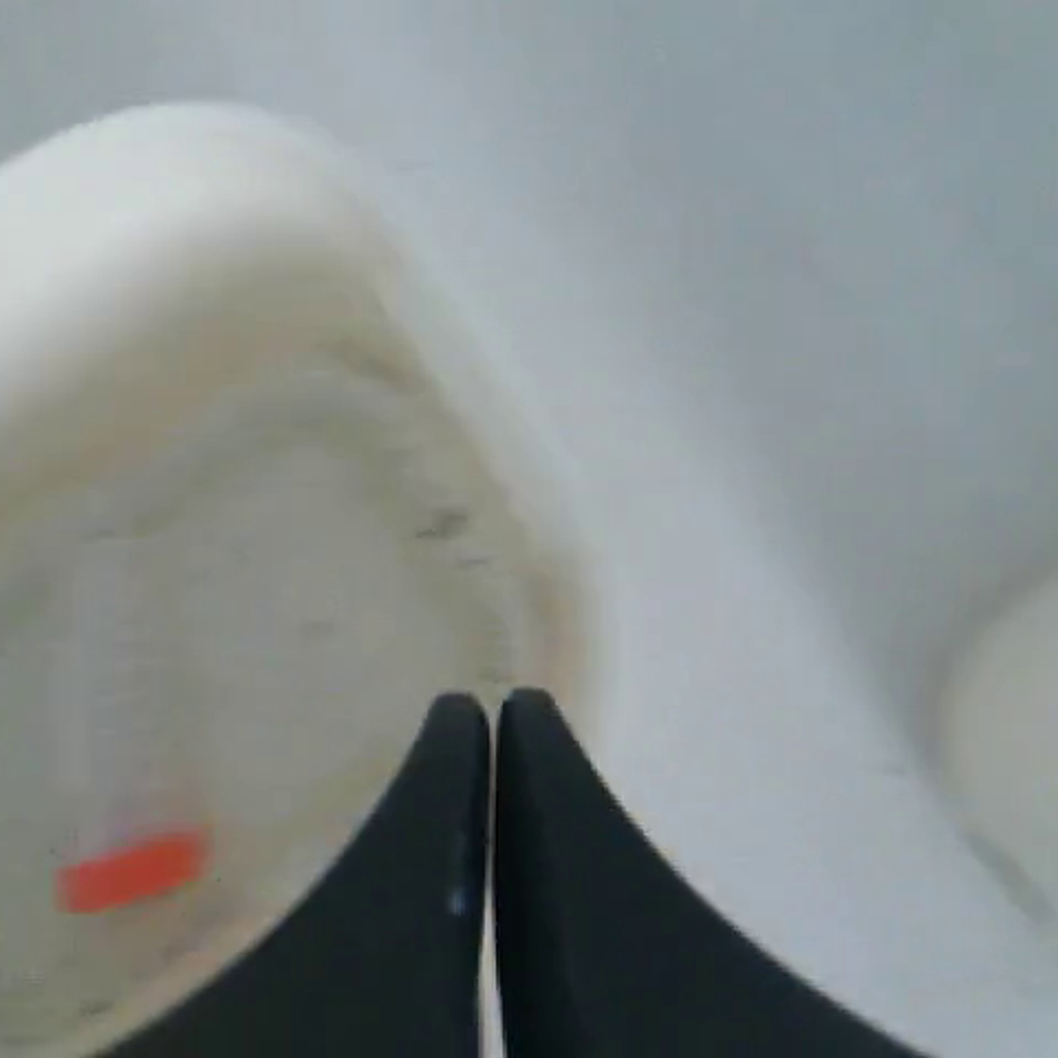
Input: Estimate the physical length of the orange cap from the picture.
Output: Approx. 4.5 centimetres.
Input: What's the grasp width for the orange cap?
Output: Approx. 1.5 centimetres.
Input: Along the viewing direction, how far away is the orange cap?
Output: Approx. 32.6 centimetres.
